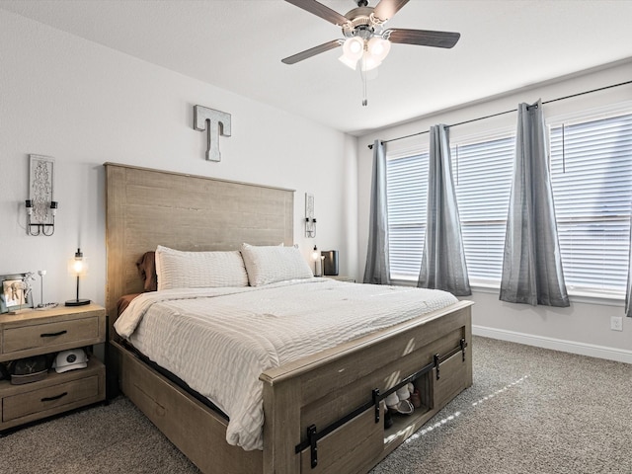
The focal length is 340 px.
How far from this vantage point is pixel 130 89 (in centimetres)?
287

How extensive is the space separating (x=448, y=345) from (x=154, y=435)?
6.16 ft

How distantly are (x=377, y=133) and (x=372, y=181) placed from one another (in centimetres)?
70

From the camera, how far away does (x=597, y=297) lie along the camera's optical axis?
3.16m

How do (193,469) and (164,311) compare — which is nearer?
(193,469)

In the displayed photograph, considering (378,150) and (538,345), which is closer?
(538,345)

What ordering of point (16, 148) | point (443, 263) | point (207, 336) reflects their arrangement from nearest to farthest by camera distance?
point (207, 336) < point (16, 148) < point (443, 263)

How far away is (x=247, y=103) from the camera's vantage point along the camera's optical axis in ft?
12.2

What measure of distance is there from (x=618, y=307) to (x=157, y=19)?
4.42m

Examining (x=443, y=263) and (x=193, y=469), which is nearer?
(x=193, y=469)

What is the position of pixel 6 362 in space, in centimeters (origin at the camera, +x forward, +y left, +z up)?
(211, 189, -77)

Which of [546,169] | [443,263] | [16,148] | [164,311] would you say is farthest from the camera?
[443,263]

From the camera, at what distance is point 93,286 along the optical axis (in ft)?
8.66

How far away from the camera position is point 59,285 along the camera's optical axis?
2496 millimetres

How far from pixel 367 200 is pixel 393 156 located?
0.72m

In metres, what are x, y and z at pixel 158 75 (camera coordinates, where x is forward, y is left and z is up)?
(3.03, 1.39, 1.42)

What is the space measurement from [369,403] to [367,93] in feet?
9.96

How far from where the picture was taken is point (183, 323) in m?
1.77

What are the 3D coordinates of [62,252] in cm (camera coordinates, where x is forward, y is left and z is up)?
(251, 185, -11)

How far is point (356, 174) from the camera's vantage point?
16.8 feet

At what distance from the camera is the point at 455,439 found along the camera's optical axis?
6.07 ft

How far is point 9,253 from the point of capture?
2309mm

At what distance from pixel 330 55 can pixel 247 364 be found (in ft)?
8.44
